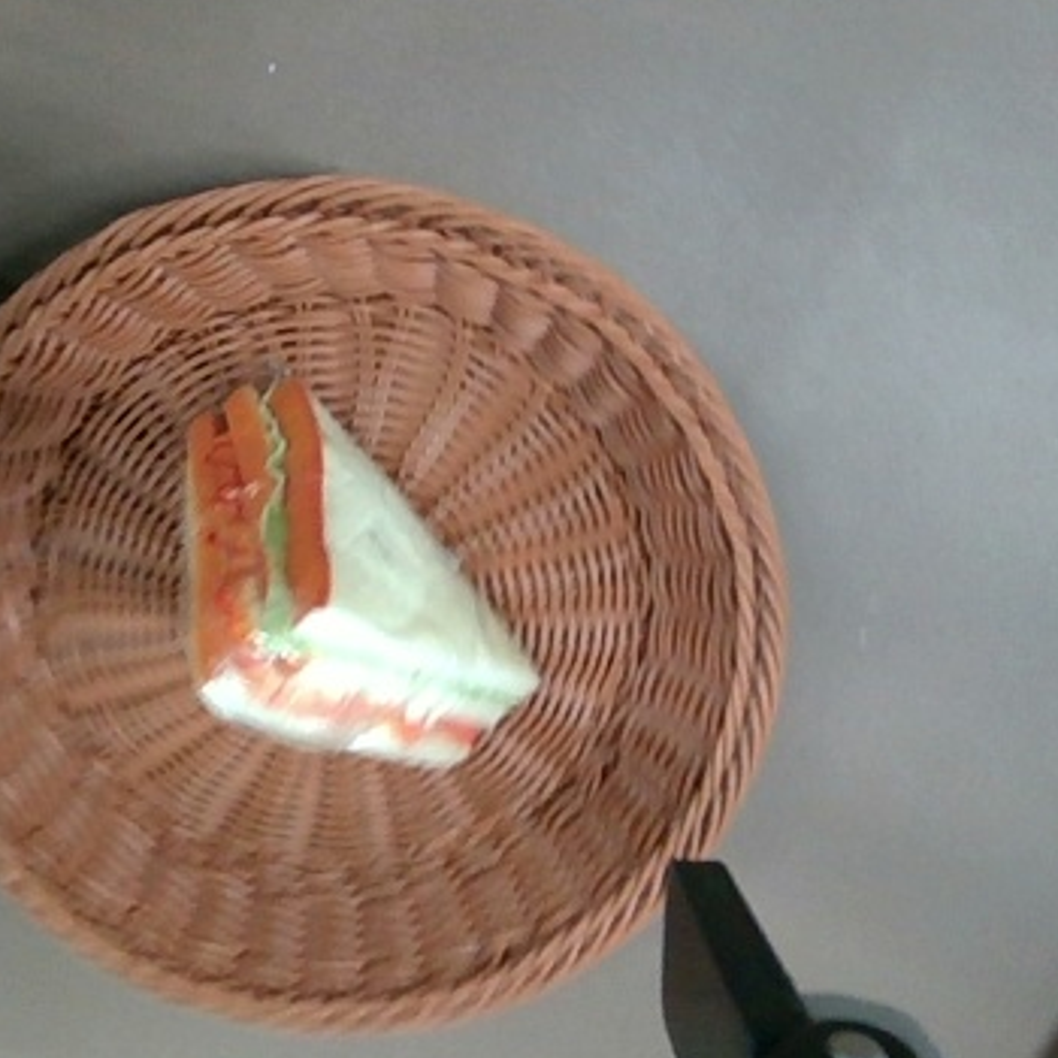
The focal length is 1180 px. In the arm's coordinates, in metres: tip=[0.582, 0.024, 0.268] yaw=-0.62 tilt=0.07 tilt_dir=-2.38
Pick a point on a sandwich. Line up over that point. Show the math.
Sandwich: at (334, 581)
Where the gripper would land: (377, 548)
Error right in the image ≈ -0.009 m
Error up in the image ≈ -0.001 m
Image right, in the arm's axes = (cos(yaw), sin(yaw)) = (cos(-0.62), sin(-0.62)) = (0.814, -0.581)
Image up, in the arm's axes = (-sin(yaw), cos(yaw)) = (0.581, 0.814)
Move = error right × image right + error up × image up = -0.009 × (0.814, -0.581) + (-0.001) × (0.581, 0.814) = (-0.008, 0.004) m
Goal = tip + move = (0.582, 0.024) + (-0.008, 0.004) = (0.574, 0.028) m
Distance to move = √((-0.008)² + 0.004²) = 0.009 m
Lined up to begin with (within 0.02 m)? 0.009 < 0.02, so yes
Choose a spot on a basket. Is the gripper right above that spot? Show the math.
Basket: at (651, 430)
Where the gripper would land: (377, 548)
Error right in the image ≈ 0.086 m
Error up in the image ≈ 0.024 m
Image right, in the arm's axes = (cos(yaw), sin(yaw)) = (cos(-0.62), sin(-0.62)) = (0.814, -0.581)
Image up, in the arm's axes = (-sin(yaw), cos(yaw)) = (0.581, 0.814)
Move = error right × image right + error up × image up = 0.086 × (0.814, -0.581) + 0.024 × (0.581, 0.814) = (0.084, -0.030) m
Goal = tip + move = (0.582, 0.024) + (0.084, -0.030) = (0.666, -0.006) m
Distance to move = √(0.084² + (-0.030)²) = 0.089 m
Lined up (within 0.02 m)? 0.089 ≥ 0.02, so no
